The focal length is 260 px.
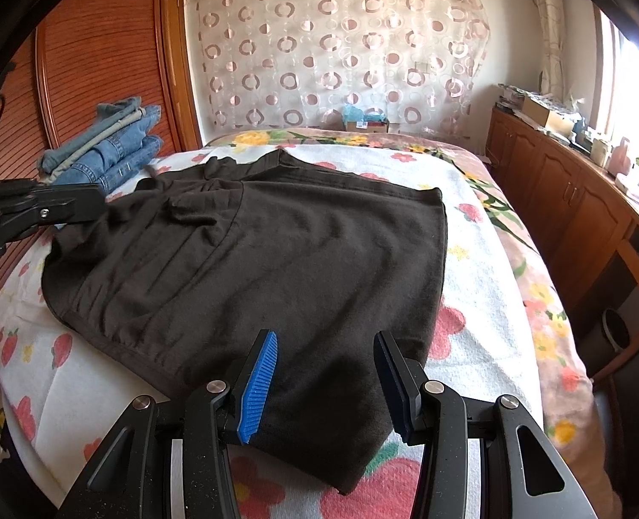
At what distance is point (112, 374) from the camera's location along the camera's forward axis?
11.3 centimetres

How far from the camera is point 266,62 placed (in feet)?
5.695

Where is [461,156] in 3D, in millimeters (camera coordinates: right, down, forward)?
(776, -579, 1296)

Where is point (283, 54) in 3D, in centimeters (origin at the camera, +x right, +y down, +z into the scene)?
(-27.5, -160.3, 168.0)

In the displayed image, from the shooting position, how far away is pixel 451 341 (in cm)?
12.5

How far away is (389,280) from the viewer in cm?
14.9

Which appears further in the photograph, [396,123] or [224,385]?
[396,123]

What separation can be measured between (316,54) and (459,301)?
2.199m

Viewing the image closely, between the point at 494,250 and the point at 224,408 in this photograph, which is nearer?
the point at 224,408

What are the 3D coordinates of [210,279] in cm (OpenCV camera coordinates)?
(-6.3, 1.1, 15.1)

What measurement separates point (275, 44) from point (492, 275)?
7.486 feet

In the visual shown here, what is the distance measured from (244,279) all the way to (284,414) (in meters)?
0.080

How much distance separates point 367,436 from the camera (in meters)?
0.088

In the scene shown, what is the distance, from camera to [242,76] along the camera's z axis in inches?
72.23

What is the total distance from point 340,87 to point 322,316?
219.1 centimetres

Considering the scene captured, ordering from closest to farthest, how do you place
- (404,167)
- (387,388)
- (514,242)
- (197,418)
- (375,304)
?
(197,418)
(387,388)
(375,304)
(404,167)
(514,242)

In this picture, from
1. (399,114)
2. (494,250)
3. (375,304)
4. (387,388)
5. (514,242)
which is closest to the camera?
(387,388)

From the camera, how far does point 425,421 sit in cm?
6.3

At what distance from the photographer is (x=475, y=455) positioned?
0.265 ft

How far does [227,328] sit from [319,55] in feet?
7.270

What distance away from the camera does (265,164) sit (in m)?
0.264

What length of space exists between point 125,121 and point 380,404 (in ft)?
1.467

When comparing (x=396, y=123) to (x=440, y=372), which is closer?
(x=440, y=372)
